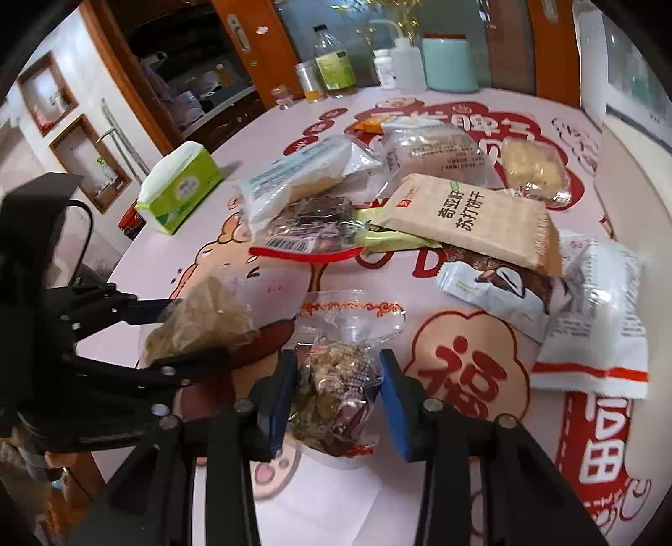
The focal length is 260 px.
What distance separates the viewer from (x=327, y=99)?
497 millimetres

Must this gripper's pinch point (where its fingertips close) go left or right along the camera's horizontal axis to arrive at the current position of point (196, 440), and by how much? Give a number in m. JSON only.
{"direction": "left", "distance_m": 0.044}

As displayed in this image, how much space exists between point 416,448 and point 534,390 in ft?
0.335

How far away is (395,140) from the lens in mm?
204

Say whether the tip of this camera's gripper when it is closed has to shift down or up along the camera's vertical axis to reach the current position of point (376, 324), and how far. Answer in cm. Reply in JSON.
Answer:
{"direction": "up", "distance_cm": 2.1}

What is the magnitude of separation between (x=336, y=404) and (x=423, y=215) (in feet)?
0.416

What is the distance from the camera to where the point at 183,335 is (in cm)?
14.1

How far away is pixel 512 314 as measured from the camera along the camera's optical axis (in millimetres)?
124

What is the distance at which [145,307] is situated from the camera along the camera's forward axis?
15.1cm

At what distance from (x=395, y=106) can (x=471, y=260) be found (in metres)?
0.384

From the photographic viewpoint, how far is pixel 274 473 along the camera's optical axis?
0.124m

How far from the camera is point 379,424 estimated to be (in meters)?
0.125

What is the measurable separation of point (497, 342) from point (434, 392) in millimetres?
50

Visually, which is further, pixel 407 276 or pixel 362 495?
pixel 407 276

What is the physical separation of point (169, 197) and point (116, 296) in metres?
0.230

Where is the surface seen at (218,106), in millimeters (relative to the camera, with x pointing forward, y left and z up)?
(1109, 698, 1073)

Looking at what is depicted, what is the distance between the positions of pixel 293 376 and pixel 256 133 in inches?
22.24

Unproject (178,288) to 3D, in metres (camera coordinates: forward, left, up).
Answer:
(0.247, 0.175, 0.001)

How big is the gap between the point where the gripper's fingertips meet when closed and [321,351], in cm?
2.7

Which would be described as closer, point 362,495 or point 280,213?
point 362,495

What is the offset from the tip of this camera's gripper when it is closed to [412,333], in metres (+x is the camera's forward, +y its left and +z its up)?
(0.022, -0.045, 0.010)

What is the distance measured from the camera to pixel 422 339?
14.7cm

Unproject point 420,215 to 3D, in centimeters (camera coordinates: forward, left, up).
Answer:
(15.8, -5.5, 4.8)

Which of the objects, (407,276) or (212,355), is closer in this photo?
(212,355)

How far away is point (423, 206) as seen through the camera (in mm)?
161

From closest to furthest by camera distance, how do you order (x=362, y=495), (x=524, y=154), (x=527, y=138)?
1. (x=362, y=495)
2. (x=524, y=154)
3. (x=527, y=138)

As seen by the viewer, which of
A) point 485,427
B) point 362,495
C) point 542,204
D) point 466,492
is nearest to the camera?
point 466,492
